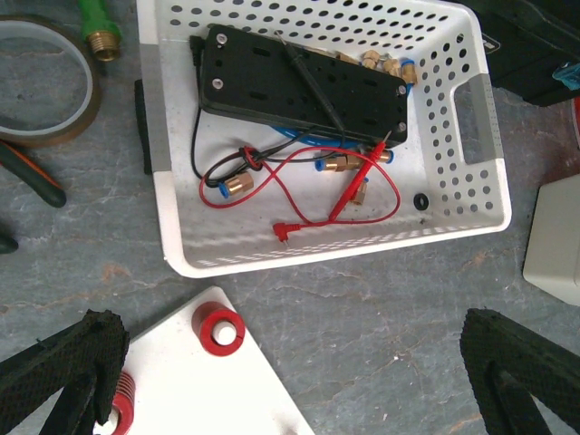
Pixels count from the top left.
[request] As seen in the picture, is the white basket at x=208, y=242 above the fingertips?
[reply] Yes
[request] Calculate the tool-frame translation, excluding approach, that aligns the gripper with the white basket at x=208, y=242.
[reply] Left: 0.078 m and down: 0.066 m
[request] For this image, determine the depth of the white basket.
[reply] 0.296 m
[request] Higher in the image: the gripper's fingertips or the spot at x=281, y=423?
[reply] The gripper's fingertips
